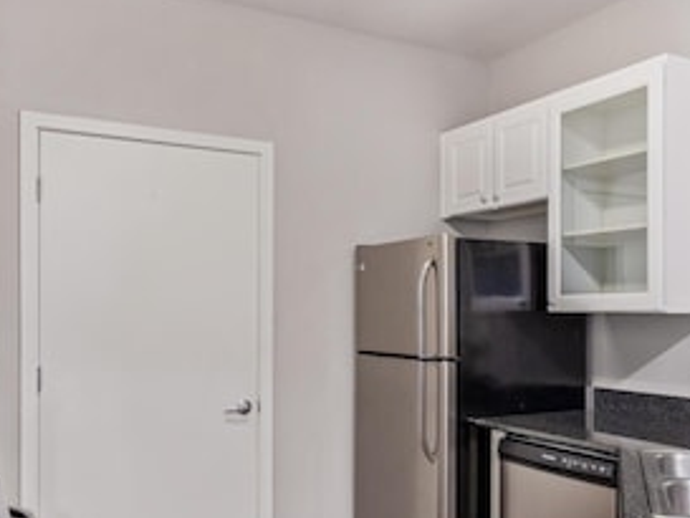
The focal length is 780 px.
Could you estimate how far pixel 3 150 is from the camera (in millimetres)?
3064

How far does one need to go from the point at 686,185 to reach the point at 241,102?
188 cm

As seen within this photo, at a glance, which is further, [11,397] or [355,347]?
[355,347]

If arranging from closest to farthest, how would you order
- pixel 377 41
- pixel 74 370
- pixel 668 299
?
pixel 668 299
pixel 74 370
pixel 377 41

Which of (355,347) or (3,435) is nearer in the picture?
(3,435)

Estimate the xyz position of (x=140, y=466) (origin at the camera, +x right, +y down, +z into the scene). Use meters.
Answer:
(-0.81, 0.84, 3.17)

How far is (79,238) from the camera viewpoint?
10.3 feet

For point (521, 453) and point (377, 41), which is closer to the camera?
point (521, 453)

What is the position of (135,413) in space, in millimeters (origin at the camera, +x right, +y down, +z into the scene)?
(-825, 625, 3181)

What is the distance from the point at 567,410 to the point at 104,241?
202cm

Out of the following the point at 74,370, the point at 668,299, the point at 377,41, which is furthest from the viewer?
the point at 377,41

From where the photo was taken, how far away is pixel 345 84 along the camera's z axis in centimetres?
373

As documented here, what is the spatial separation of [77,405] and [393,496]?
132 centimetres

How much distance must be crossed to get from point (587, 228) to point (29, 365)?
220cm

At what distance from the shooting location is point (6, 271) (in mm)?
3022

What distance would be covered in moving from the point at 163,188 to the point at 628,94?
185cm

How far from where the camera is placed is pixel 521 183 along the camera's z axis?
130 inches

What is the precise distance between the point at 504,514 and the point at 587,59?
79.0 inches

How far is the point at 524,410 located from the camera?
3159 millimetres

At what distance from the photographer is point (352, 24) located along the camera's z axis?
369 cm

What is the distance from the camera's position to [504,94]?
4.02 meters

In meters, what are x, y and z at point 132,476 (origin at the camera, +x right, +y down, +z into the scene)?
(-0.83, 0.88, 3.15)

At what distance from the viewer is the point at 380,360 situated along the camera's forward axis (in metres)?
3.41
